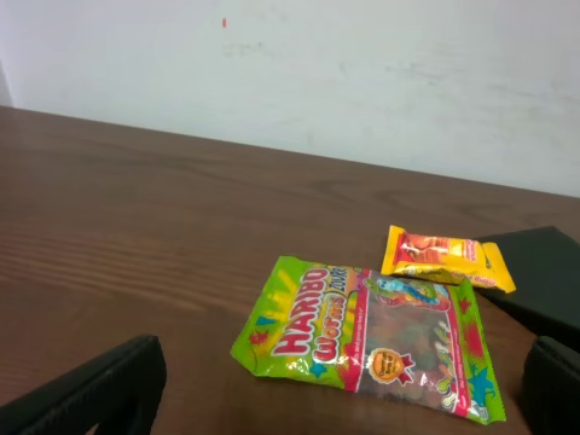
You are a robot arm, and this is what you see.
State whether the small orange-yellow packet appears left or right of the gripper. Right.
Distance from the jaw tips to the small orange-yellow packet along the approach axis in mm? 250 mm.
